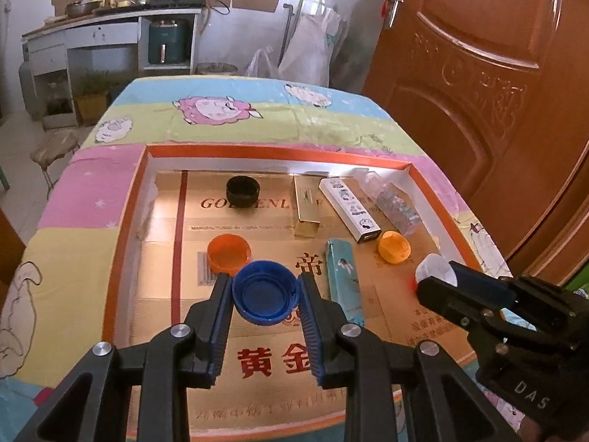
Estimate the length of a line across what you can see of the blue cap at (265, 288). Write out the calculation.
Physical size ≈ 3.0 cm
Edge pixels: (265, 260), (265, 325)
Size in pixels = 325 − 260 = 65 px
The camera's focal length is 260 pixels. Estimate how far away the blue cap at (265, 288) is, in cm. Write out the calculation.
Depth = focal length × physical size / size in pixels = 260 × 3.0 / 65 = 12.0 cm
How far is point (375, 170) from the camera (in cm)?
28.3
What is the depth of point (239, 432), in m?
0.104
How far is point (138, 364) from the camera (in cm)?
6.5
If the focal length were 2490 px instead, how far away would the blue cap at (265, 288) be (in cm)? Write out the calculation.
Depth = focal length × physical size / size in pixels = 2490 × 3.0 / 65 = 114.9 cm
